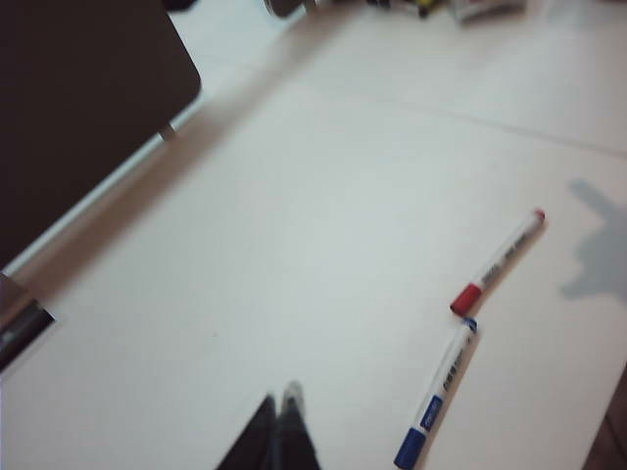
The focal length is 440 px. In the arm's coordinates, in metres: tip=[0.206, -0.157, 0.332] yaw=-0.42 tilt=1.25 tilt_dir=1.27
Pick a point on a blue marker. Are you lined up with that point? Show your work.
Blue marker: pixel (438, 394)
Where the gripper would land, going straight down: below the image
Offset right in the image ≈ 0.011 m
Offset up in the image ≈ 0.120 m
Image right, in the arm's axes = (cos(yaw), sin(yaw)) = (cos(-0.42), sin(-0.42)) = (0.913, -0.408)
Image up, in the arm's axes = (-sin(yaw), cos(yaw)) = (0.408, 0.913)
Move = offset right × image right + offset up × image up = 0.011 × (0.913, -0.408) + 0.120 × (0.408, 0.913) = (0.059, 0.105) m
Target = tip + move = (0.206, -0.157) + (0.059, 0.105) = (0.265, -0.052) m
Length of the move = √(0.059² + 0.105²) = 0.120 m
Lined up (within 0.02 m)? 0.120 ≥ 0.02, so no
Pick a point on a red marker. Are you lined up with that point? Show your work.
Red marker: pixel (498, 261)
Where the gripper would land, going straight down: below the image
Offset right in the image ≈ 0.090 m
Offset up in the image ≈ 0.244 m
Image right, in the arm's axes = (cos(yaw), sin(yaw)) = (cos(-0.42), sin(-0.42)) = (0.913, -0.408)
Image up, in the arm's axes = (-sin(yaw), cos(yaw)) = (0.408, 0.913)
Move = offset right × image right + offset up × image up = 0.090 × (0.913, -0.408) + 0.244 × (0.408, 0.913) = (0.182, 0.186) m
Target = tip + move = (0.206, -0.157) + (0.182, 0.186) = (0.388, 0.029) m
Length of the move = √(0.182² + 0.186²) = 0.260 m
Lined up (within 0.02 m)? 0.260 ≥ 0.02, so no
